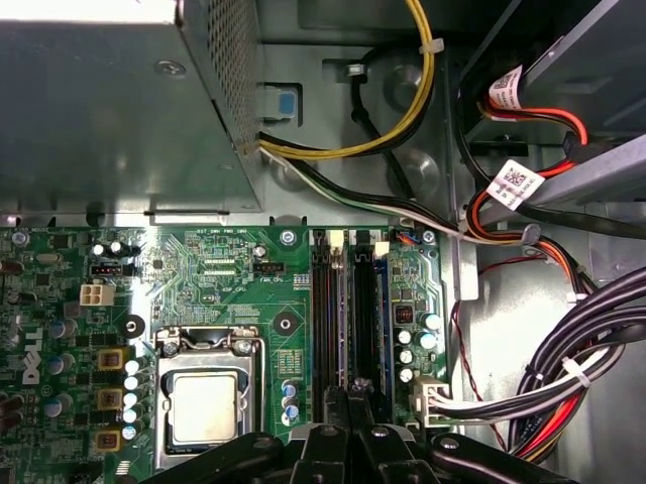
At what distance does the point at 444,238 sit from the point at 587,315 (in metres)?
0.080

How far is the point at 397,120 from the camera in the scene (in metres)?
0.228

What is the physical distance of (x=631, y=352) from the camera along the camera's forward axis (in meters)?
0.227

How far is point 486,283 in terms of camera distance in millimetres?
224

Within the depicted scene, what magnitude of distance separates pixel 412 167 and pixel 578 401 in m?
0.136

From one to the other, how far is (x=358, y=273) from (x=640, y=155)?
0.389 ft

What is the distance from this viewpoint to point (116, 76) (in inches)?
3.17

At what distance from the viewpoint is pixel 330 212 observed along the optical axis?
0.217 metres

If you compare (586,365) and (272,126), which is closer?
(586,365)

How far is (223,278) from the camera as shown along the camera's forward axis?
7.91 inches

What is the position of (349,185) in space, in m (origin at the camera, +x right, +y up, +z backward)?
(0.016, 0.035, -0.222)

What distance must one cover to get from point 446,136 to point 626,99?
3.24 inches

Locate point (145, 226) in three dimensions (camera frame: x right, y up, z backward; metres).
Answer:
(-0.089, 0.011, -0.203)

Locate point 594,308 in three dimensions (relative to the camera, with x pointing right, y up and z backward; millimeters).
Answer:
(104, -23, -152)

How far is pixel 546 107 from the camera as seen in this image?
0.178m

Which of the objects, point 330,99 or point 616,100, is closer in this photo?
point 616,100

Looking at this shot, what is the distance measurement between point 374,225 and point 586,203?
0.098m

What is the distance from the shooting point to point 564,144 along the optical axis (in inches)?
5.98

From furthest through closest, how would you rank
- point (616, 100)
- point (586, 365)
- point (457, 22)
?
point (457, 22) > point (616, 100) > point (586, 365)

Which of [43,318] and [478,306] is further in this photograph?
[478,306]

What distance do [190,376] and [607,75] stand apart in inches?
8.57

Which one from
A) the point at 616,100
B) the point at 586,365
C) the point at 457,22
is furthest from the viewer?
the point at 457,22

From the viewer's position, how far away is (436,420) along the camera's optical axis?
0.175 meters
